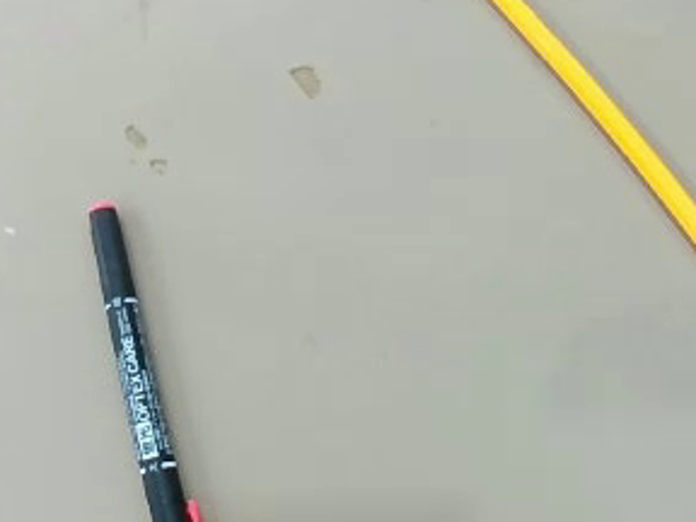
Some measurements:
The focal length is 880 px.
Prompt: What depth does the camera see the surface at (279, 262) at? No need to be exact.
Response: It's roughly 26 centimeters from the lens.

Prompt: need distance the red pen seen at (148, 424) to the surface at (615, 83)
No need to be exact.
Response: About 18 centimeters, straight-line.

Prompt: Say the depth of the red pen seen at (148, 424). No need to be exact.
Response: Roughly 25 centimeters.

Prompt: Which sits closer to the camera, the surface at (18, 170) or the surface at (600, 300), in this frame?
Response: The surface at (600, 300).

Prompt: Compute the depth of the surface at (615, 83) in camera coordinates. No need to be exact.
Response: Depth: 26 centimeters.

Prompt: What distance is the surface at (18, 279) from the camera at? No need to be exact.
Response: It's roughly 28 centimeters from the lens.

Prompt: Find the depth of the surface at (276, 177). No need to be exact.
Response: Its depth is about 27 centimeters.

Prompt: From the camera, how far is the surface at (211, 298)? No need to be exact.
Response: It's roughly 27 centimeters from the lens.

